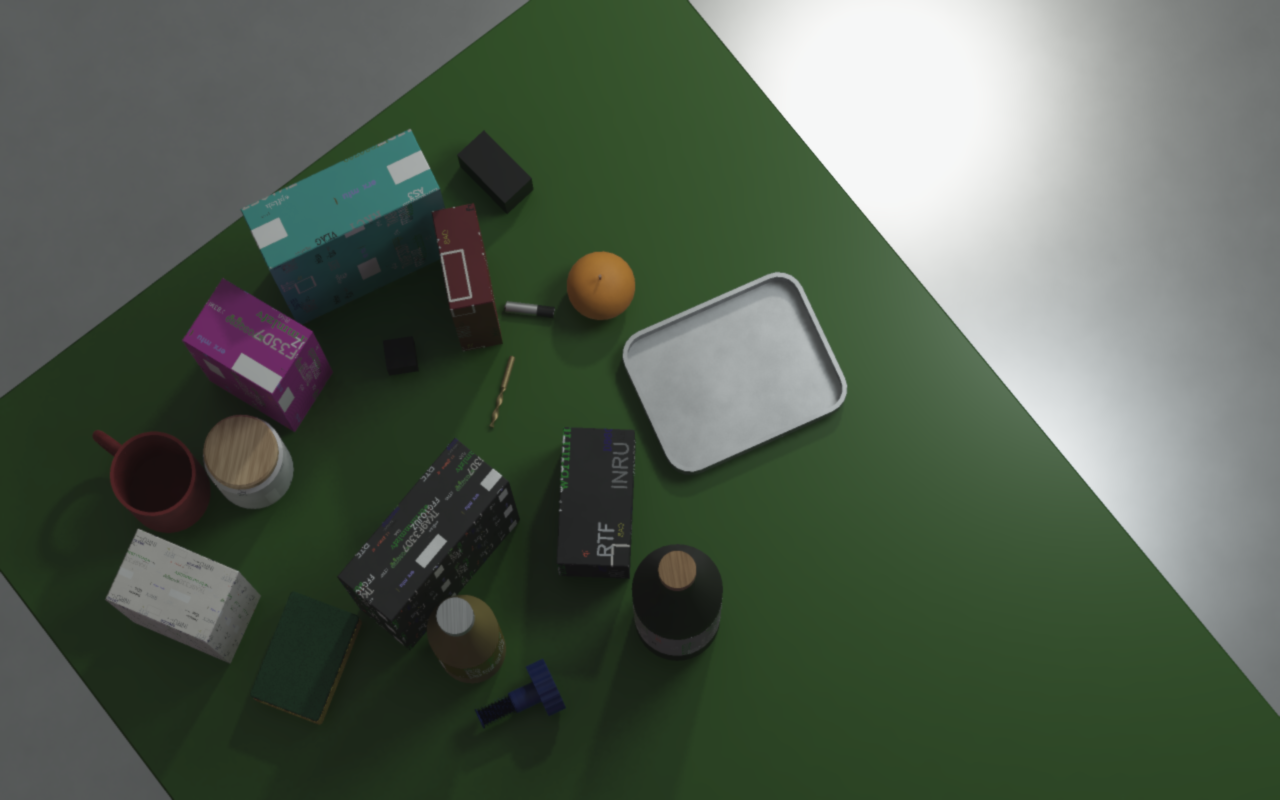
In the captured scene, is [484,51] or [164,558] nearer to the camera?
[164,558]

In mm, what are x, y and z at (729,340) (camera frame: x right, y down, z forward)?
(81, -54, 2967)

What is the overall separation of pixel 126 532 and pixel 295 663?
202 millimetres

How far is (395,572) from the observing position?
107.38 inches

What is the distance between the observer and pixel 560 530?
9.392 ft

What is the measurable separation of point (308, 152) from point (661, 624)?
1.349 m

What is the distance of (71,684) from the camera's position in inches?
149.41

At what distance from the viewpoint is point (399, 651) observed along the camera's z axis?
2.919 meters

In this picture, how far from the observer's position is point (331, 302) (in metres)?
2.952

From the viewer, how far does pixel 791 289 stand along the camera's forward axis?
2976 mm

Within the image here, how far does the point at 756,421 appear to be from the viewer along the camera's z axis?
295.2cm

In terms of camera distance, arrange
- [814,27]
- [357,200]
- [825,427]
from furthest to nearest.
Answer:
[814,27]
[825,427]
[357,200]

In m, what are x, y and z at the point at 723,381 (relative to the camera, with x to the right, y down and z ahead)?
(0.075, -0.017, 2.960)

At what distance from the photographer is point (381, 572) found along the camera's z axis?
2.728 metres

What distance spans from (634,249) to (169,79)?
112.6 cm

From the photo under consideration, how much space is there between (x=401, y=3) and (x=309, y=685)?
1.293m

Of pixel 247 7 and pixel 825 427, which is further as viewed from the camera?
pixel 247 7
